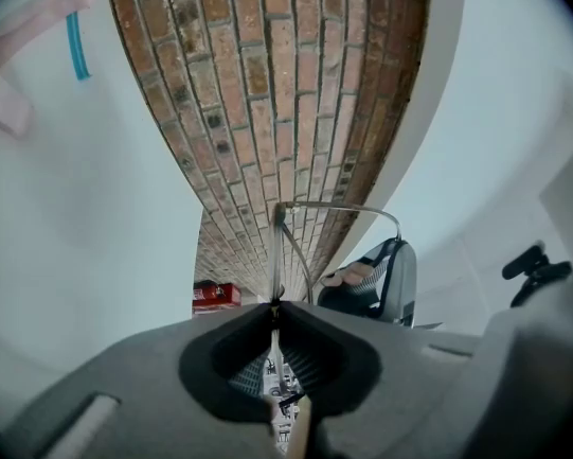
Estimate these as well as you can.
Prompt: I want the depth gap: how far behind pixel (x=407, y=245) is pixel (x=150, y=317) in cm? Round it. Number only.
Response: 10

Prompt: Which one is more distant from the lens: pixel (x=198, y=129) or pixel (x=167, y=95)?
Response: pixel (x=198, y=129)

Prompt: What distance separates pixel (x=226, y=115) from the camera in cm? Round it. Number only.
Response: 33

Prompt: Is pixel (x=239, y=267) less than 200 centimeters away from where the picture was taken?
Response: yep

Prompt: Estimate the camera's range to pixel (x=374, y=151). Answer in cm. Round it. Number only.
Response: 52

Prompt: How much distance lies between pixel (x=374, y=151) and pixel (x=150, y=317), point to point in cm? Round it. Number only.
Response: 81

